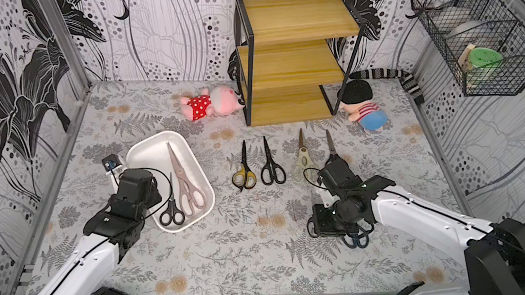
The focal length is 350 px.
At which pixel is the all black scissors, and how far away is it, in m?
(272, 172), 1.001 m
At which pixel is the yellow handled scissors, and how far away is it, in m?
(245, 179), 0.980 m
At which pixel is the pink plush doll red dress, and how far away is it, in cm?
(221, 100), 109.6 cm
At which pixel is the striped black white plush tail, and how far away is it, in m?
(410, 82), 1.228 m
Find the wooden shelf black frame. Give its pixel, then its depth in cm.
(295, 52), 109.3 cm
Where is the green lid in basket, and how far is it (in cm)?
(478, 57), 81.2 cm
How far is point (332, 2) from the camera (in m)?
0.982
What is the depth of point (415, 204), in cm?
55.8
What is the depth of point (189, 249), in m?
0.870
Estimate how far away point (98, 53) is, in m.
1.178
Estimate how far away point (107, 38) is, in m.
1.133
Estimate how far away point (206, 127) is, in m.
1.113
